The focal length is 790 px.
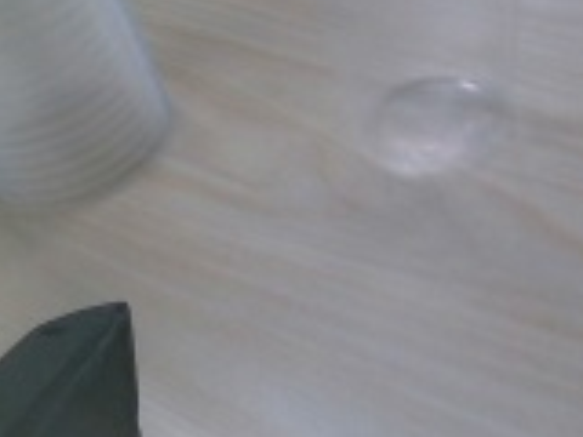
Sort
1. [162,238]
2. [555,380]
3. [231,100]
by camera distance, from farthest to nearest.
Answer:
[231,100]
[162,238]
[555,380]

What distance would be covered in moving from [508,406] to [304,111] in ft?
0.432

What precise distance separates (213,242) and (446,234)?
0.069 meters

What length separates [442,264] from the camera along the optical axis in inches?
8.43

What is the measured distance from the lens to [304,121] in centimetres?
27.0

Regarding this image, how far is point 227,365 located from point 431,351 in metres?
0.054

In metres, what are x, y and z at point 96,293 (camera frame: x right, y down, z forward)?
(-0.056, 0.022, 0.237)

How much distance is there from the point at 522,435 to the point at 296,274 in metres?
0.079

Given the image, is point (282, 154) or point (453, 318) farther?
point (282, 154)

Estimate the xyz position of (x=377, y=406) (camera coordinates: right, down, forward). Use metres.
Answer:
(0.021, 0.046, 0.188)

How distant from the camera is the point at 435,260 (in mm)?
215

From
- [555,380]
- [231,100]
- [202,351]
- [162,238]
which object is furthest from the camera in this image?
[231,100]

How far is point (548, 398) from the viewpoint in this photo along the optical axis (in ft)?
0.586

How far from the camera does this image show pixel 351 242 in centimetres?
22.7

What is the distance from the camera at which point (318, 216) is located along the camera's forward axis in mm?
238

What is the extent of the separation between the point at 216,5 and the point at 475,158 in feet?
0.472

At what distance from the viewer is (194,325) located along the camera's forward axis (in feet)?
0.719

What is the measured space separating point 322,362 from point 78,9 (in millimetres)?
122

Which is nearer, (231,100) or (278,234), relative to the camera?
(278,234)

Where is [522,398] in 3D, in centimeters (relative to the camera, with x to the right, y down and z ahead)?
(5.5, 4.2, 18.0)

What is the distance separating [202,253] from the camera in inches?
9.39

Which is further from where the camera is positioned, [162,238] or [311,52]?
[311,52]

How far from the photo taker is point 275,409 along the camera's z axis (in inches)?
7.66
